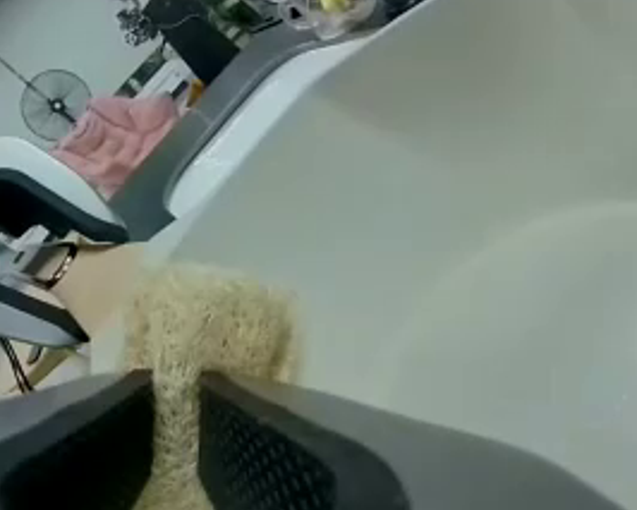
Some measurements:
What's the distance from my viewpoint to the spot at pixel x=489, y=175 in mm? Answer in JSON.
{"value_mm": 173}

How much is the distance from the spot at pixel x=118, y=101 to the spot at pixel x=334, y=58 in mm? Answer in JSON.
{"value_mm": 2194}

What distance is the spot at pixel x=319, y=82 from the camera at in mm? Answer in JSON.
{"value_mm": 158}

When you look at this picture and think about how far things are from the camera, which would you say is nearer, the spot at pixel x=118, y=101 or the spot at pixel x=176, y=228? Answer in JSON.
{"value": "spot at pixel x=176, y=228"}

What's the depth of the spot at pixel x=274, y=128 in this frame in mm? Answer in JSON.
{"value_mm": 155}

